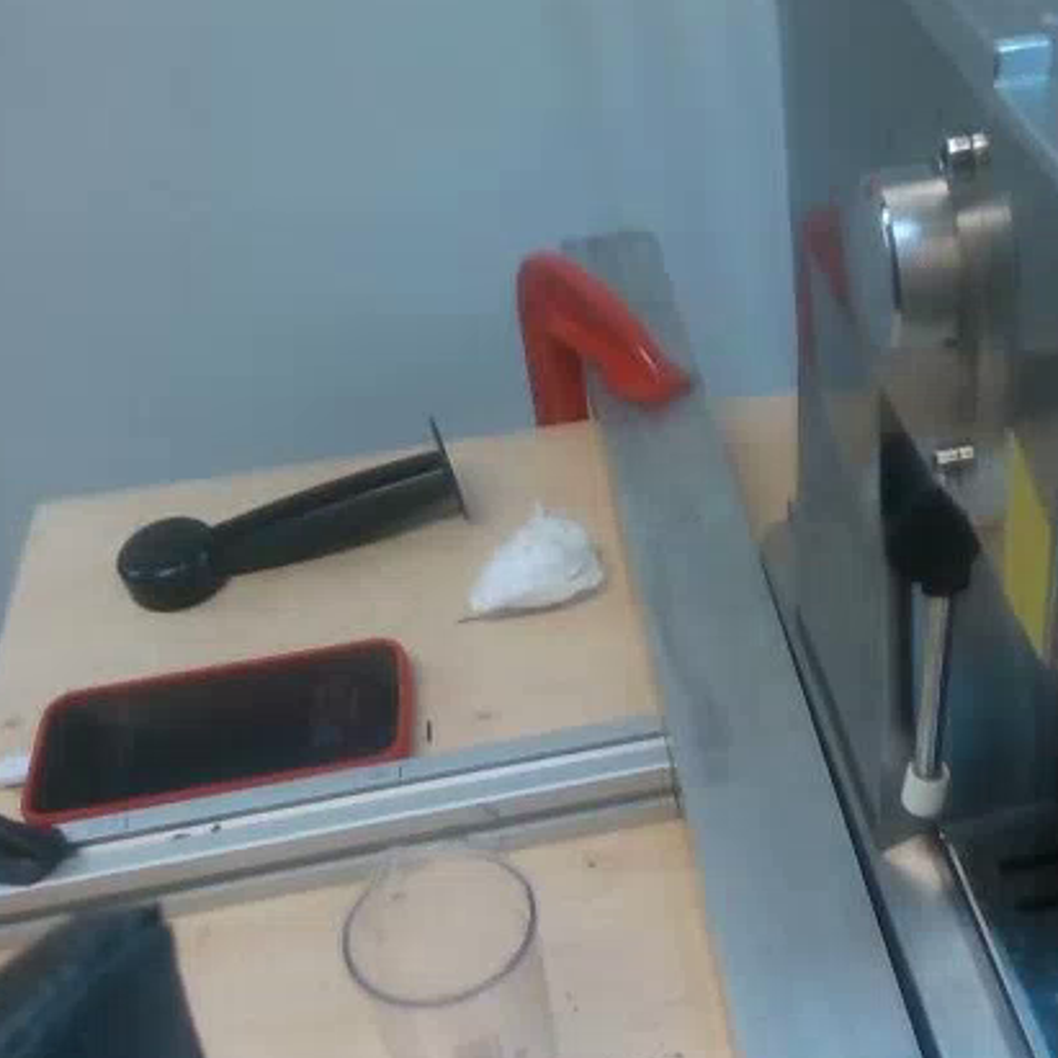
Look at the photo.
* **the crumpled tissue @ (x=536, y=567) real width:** 5.1 centimeters.
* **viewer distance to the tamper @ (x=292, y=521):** 72.4 centimeters.
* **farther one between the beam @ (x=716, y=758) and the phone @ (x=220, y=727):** The phone.
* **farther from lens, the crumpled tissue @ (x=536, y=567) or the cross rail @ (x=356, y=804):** The crumpled tissue.
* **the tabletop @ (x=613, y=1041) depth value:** 51.7 centimeters.
